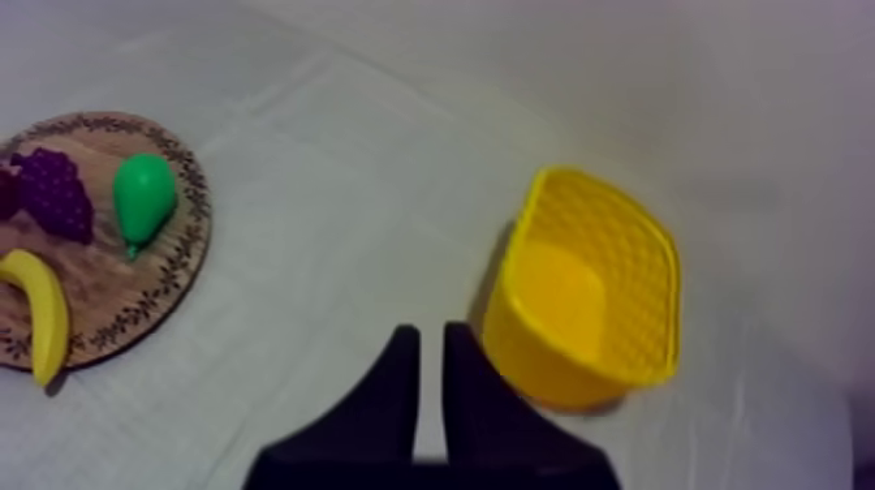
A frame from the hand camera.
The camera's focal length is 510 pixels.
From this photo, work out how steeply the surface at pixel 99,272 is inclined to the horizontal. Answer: about 3 deg
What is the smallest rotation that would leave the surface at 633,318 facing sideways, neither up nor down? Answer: about 20 deg
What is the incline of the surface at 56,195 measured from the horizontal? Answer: about 22 deg
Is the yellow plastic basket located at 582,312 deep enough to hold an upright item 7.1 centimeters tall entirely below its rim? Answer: yes
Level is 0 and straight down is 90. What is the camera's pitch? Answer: about 50 deg
